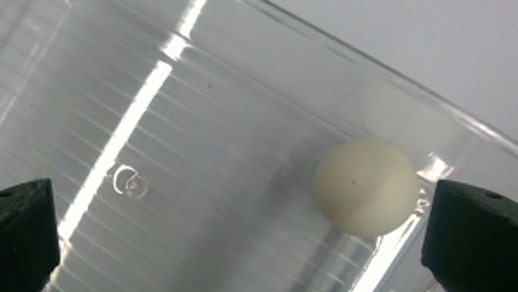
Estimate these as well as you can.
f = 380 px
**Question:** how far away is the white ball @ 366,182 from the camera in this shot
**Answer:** It's about 140 mm away.

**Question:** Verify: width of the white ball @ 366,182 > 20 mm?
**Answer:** Yes.

